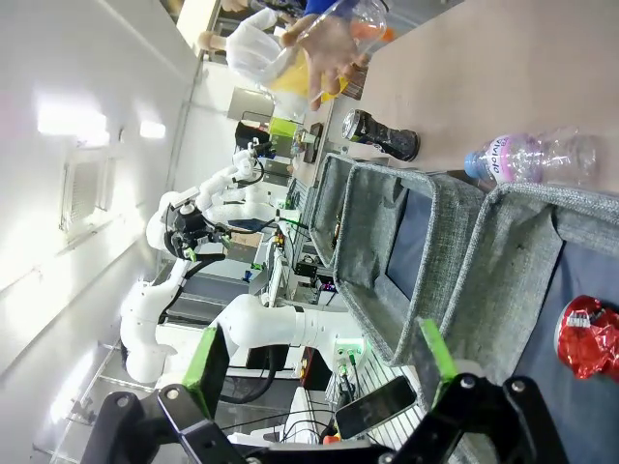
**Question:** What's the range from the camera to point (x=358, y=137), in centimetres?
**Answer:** About 57.4 centimetres.

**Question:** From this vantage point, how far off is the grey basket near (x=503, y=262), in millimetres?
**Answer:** About 290 millimetres.

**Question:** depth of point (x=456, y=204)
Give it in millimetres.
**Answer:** About 325 millimetres.

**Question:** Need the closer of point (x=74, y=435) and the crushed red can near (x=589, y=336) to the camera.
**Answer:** The crushed red can near (x=589, y=336).

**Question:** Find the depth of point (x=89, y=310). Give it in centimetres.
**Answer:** About 317.8 centimetres.

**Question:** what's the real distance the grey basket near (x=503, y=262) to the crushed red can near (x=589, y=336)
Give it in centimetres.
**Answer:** About 12.5 centimetres.

